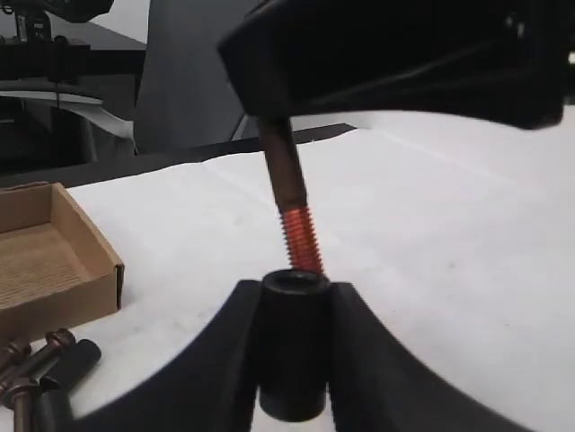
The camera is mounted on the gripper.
Query: What is the depth value of the spot at (51, 304)?
Result: 29.1 centimeters.
Query: Taking 65 centimeters as the threshold, is the spot at (85, 91) beyond it from the camera?
Result: Yes.
Query: Distance from camera: which is greater, the spot at (99, 74) or the spot at (477, 393)?
Result: The spot at (99, 74).
